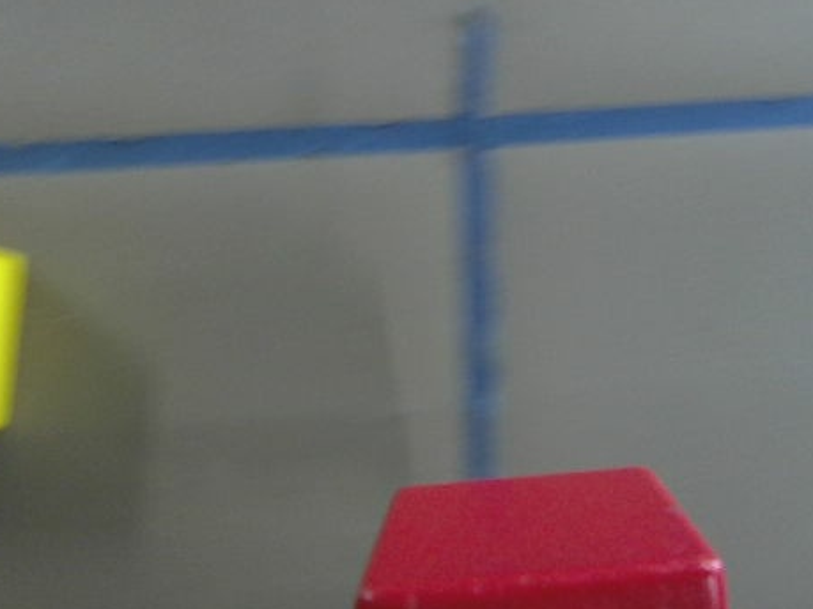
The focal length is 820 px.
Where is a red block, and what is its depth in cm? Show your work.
Pixel: (542, 588)
Opposite edges: (362, 585), (723, 585)
Size in pixels = 723 - 362 = 361 px
Real size ≈ 5.2 cm
Depth = focal length · real size / size in pixels = 820 · 5.2 / 361 = 11.8 cm
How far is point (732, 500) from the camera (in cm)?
25.8
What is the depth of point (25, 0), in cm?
25.8
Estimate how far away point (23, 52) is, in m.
0.257
